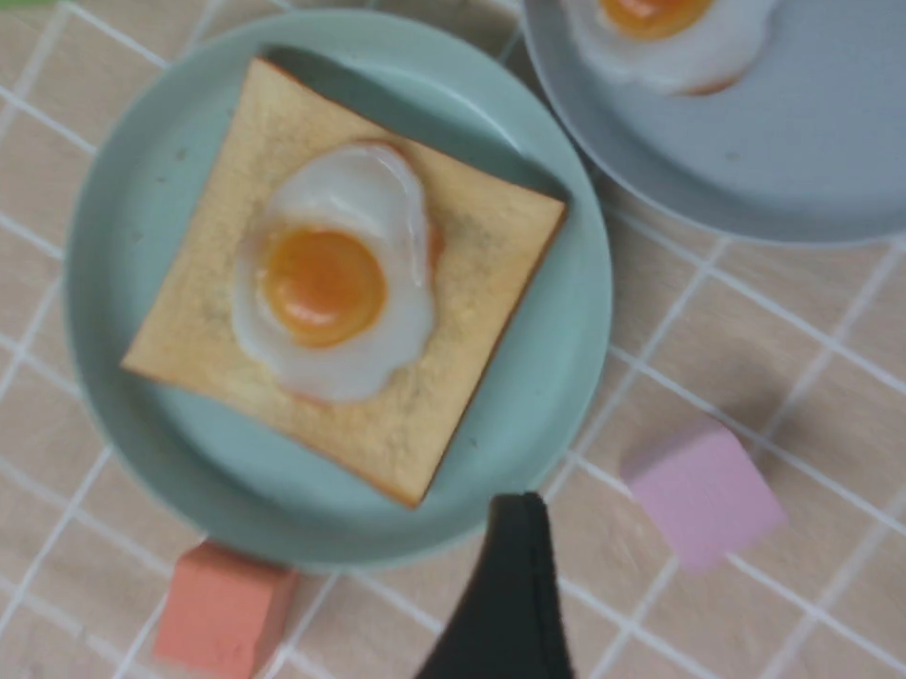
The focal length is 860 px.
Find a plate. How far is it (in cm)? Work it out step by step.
Pixel: (267, 496)
Endpoints: (117, 449), (558, 127)
Size in the image = √((558 − 117)² + (449 − 127)²) = 546 px
Real size ≈ 18.5 cm
Depth = focal length × real size / size in the image = 860 × 18.5 / 546 = 29.1 cm
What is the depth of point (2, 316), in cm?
32.4
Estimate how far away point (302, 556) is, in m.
0.297
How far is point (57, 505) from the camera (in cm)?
32.5
